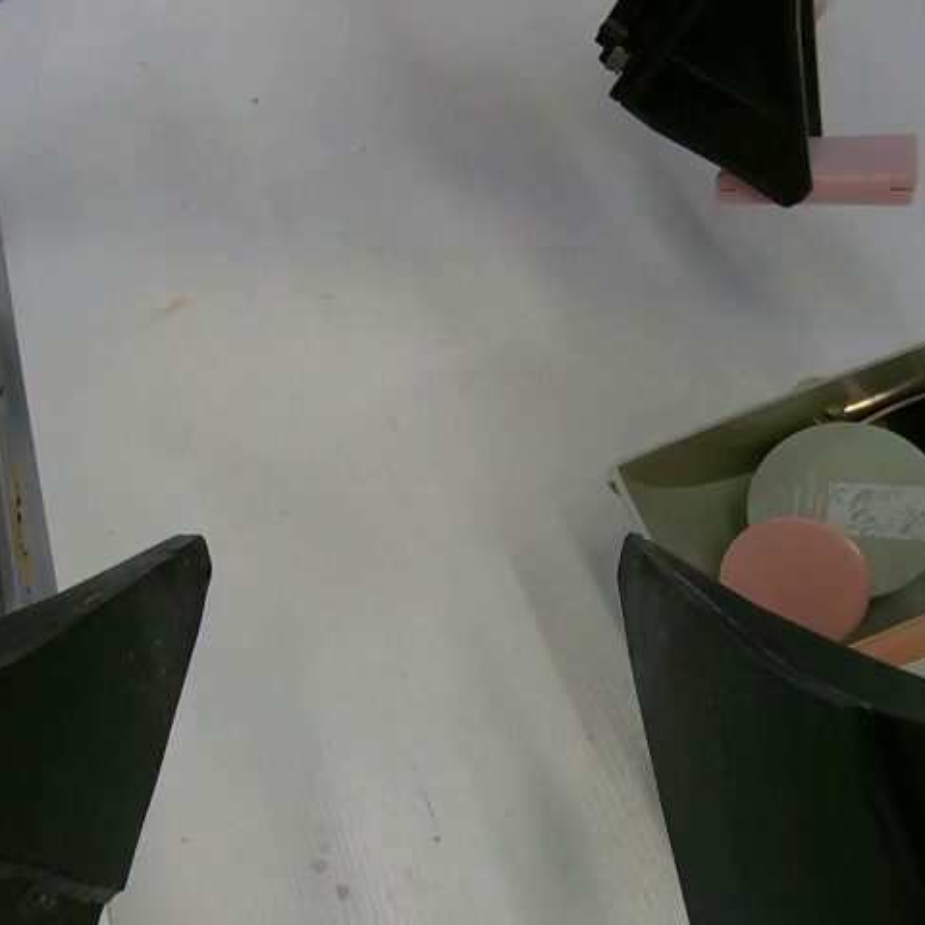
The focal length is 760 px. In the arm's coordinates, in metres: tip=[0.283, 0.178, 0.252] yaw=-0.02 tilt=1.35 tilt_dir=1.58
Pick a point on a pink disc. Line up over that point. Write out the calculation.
Pink disc: at (796, 567)
Going straight down, the gripper lands at: (486, 728)
Offset right in the picture ≈ 0.131 m
Offset up in the picture ≈ 0.051 m
Picture right, in the arm's axes = (cos(yaw), sin(yaw)) = (cos(-0.02), sin(-0.02)) = (1.000, -0.020)
Picture up, in the arm's axes = (-sin(yaw), cos(yaw)) = (0.020, 1.000)
Move = offset right * picture right + offset up * picture up = 0.131 * (1.000, -0.020) + 0.051 * (0.020, 1.000) = (0.132, 0.048) m
Target = tip + move = (0.283, 0.178) + (0.132, 0.048) = (0.415, 0.226) m
Distance to move = sqrt(0.132^2 + 0.048^2) = 0.140 m
Lined up before moving (within 0.02 m)? 0.140 >= 0.02, so no
